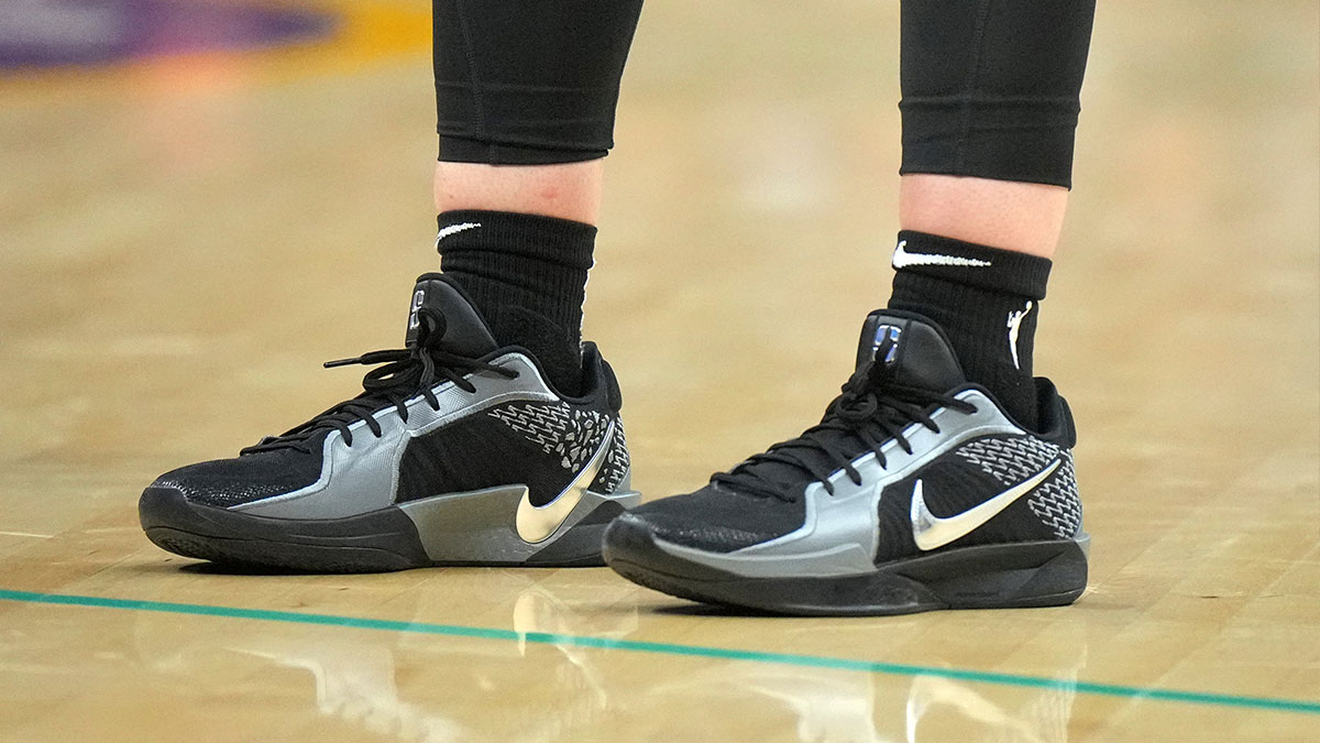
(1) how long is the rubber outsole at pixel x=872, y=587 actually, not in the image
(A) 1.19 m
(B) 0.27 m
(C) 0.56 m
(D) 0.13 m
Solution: B
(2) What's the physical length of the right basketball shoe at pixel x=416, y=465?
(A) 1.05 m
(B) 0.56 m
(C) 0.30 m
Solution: C
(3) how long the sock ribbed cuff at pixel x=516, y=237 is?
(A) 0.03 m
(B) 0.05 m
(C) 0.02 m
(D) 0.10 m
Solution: D
